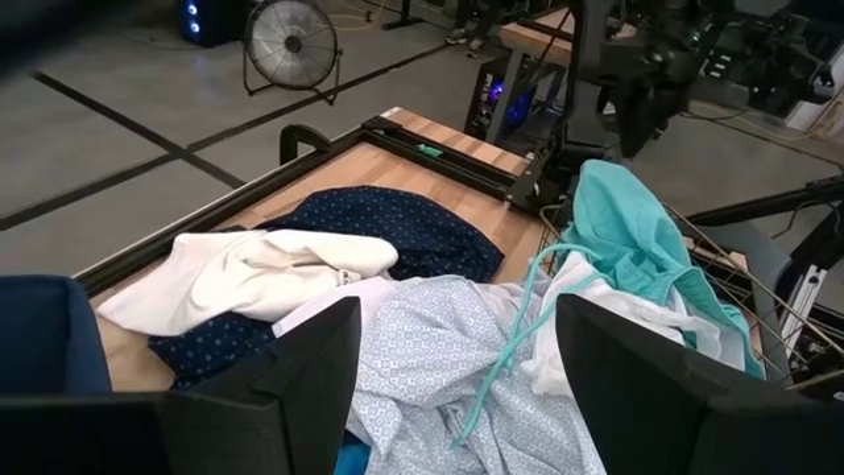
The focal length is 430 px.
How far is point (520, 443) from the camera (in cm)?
37.2
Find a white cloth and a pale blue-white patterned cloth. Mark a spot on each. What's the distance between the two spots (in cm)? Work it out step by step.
White cloth: pixel (251, 272), depth ≈ 44.5 cm
Pale blue-white patterned cloth: pixel (438, 331), depth ≈ 40.6 cm
Offset across the image ≈ 20.2 cm
Depth offset = 44.5 - 40.6 = 3.9 cm
Distance = √(offset across the image² + depth offset²) = √(20.2² + 3.9²) = 20.6 cm
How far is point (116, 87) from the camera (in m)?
2.63
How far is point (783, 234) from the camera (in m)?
0.58
